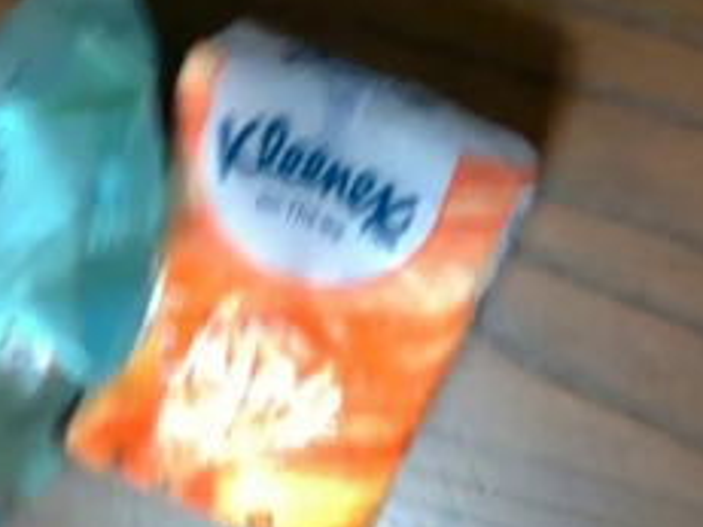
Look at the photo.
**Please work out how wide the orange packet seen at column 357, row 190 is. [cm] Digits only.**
4.3

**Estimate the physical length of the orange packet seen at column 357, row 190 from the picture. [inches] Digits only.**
2.8

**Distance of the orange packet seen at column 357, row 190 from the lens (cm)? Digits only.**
13.6

